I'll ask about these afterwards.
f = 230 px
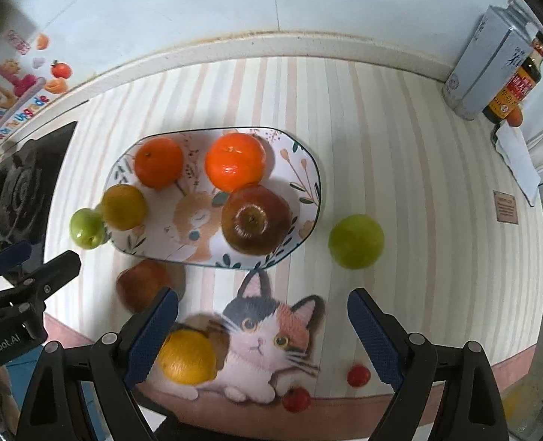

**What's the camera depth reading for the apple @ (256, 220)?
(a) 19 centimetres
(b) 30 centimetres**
a

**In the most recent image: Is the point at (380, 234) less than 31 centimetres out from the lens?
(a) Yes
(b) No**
a

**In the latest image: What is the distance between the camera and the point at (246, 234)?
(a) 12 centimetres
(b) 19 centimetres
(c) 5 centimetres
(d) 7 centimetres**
b

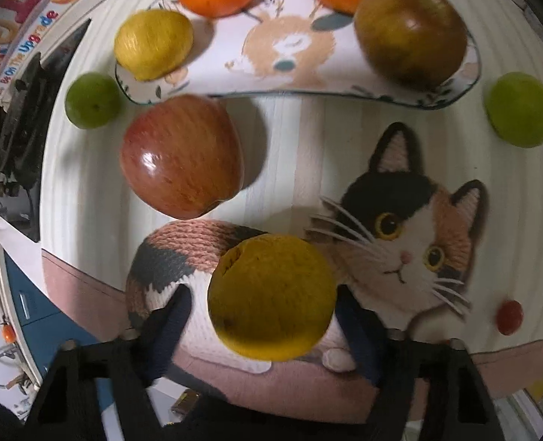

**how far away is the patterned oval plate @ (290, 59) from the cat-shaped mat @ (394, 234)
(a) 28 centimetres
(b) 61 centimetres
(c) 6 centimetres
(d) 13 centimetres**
d

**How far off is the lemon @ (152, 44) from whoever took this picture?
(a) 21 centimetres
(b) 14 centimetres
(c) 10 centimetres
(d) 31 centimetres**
c

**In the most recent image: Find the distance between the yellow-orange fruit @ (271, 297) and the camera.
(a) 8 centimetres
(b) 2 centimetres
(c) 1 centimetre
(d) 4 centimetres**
a

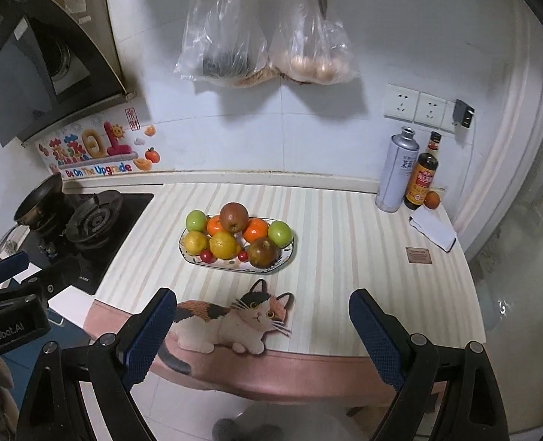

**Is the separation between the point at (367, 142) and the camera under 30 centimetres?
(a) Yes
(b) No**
b

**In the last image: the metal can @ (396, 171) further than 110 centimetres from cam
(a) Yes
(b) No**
b

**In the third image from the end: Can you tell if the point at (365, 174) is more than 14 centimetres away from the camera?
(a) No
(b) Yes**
b

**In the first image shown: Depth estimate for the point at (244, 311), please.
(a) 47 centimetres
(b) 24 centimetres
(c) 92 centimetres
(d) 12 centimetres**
b

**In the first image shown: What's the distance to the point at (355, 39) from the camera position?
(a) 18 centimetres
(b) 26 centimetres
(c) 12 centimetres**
b

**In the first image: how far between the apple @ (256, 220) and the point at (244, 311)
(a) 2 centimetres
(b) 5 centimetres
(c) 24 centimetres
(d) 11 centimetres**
d

